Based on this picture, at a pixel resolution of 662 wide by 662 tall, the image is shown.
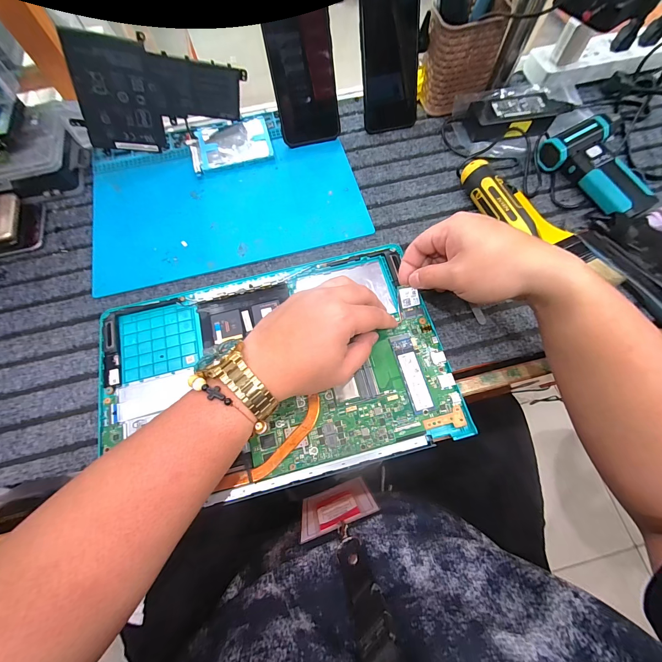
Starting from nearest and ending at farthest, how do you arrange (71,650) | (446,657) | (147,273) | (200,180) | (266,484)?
(71,650)
(446,657)
(266,484)
(147,273)
(200,180)

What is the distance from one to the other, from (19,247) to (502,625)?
0.630 meters

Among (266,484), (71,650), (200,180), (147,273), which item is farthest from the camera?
(200,180)

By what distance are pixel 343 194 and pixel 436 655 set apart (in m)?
0.456

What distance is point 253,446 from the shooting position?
12.04 inches

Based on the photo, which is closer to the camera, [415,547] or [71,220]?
[415,547]

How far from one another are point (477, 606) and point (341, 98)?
63.7cm

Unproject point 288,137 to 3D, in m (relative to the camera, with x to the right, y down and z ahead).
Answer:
(-0.059, -0.272, 0.443)

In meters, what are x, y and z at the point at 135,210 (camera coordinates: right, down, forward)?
(-0.260, -0.160, 0.417)

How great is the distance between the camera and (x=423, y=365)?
329mm

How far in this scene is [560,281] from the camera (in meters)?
0.246

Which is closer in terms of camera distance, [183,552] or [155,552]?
[155,552]

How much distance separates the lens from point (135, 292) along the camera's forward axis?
381 millimetres

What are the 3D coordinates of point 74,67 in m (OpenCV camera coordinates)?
(-0.301, -0.310, 0.369)

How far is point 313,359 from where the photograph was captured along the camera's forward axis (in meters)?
0.260

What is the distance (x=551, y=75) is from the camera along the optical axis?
0.467 meters

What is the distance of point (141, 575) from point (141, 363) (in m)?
0.202

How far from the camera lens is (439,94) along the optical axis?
1.463ft

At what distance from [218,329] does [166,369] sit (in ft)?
0.227

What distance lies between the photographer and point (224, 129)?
1.500ft

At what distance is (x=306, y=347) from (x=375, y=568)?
0.226 metres

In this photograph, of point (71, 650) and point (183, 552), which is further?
point (183, 552)

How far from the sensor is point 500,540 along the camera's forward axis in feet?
1.382
